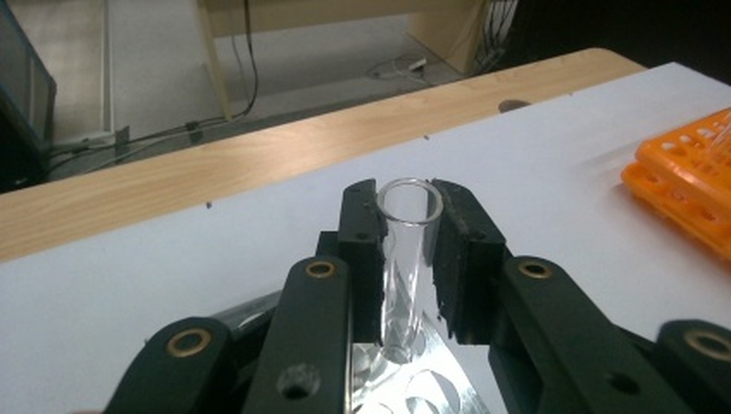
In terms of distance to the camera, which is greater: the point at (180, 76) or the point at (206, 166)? point at (180, 76)
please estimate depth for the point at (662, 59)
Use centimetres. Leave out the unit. 98.2
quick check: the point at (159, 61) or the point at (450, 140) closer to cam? point at (450, 140)
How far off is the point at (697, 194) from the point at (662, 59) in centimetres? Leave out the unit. 99.8
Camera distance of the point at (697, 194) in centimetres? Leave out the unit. 25.3
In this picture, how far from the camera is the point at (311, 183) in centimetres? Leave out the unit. 30.0
